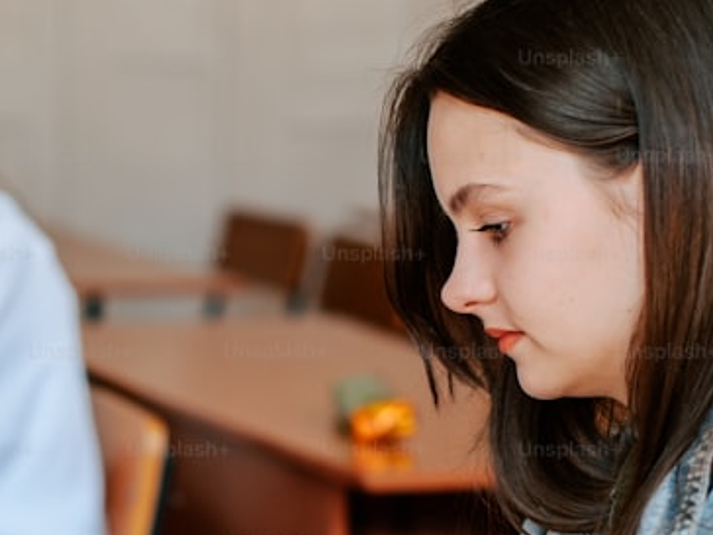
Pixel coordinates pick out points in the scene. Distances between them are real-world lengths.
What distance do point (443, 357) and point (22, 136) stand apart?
15.5ft

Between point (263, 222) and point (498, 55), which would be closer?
point (498, 55)

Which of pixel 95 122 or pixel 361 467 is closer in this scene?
pixel 361 467

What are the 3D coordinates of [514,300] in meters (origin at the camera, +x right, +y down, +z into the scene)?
(0.08, 0.02, 1.14)

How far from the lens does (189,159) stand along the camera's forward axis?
629cm

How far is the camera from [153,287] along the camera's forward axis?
4318mm

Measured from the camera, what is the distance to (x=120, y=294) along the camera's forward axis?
14.1ft

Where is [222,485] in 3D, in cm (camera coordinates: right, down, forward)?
(-19, 31, 307)

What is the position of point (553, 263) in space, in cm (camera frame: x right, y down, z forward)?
(10, 0, 113)

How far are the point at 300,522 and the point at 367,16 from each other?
12.3 ft

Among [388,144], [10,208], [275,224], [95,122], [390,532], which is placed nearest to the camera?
[388,144]

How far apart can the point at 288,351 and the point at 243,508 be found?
61 cm

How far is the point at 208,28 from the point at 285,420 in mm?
3419

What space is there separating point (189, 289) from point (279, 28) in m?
2.09

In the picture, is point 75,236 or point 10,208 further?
point 75,236

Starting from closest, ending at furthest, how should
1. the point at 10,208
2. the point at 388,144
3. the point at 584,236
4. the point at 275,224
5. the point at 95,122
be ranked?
the point at 584,236
the point at 388,144
the point at 10,208
the point at 275,224
the point at 95,122

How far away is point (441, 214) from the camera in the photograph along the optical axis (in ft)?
4.36

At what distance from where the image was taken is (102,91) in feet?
20.1

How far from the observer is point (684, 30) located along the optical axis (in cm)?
113

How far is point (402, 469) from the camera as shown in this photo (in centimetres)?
267

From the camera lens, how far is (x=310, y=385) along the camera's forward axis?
10.8ft

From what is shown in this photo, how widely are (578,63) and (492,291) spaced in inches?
5.0

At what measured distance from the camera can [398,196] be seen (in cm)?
134
